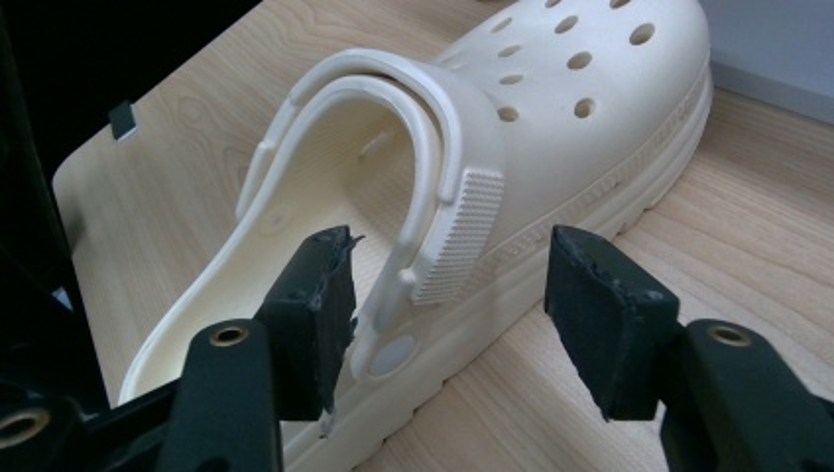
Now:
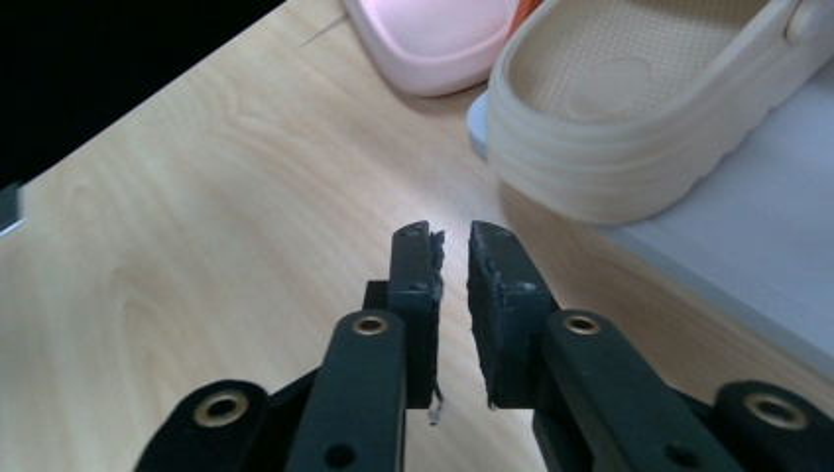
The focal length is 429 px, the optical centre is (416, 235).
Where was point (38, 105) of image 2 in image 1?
[141, 35]
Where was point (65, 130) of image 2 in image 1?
[162, 58]
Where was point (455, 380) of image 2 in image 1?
hidden
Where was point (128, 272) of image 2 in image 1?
[237, 148]
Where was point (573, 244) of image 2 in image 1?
hidden
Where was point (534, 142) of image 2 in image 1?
out of view
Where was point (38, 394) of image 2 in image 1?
[177, 237]
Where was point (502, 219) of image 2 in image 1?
hidden
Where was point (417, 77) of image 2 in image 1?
out of view
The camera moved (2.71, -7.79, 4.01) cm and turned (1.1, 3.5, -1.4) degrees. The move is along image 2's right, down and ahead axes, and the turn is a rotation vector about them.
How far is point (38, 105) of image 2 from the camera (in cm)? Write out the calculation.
Same point in image 1: (141, 35)
Lens distortion: small
Without the rotation = (141, 35) rotated by (-1.1, -3.5, 1.4) degrees = (110, 30)
Shift in y = 30 - 105 = -75 px
Pixels from centre = 30 - 235 = -205 px
Depth = (focal length * move down - pixels from centre * move ahead) / shift = (429 * (-7.79) - (-205) * 4.01) / (-75) = (-3341.91 - (-822.05)) / (-75) = -2519.86 / (-75) = 33.6 cm
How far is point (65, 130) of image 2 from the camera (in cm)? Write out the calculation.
Same point in image 1: (162, 58)
Lens distortion: small
Without the rotation = (162, 58) rotated by (-1.1, -3.5, 1.4) degrees = (132, 54)
Shift in y = 54 - 130 = -76 px
Pixels from centre = 54 - 235 = -181 px
Depth = (focal length * move down - pixels from centre * move ahead) / shift = (429 * (-7.79) - (-181) * 4.01) / (-76) = (-3341.91 - (-725.81)) / (-76) = -2616.1 / (-76) = 34.4 cm
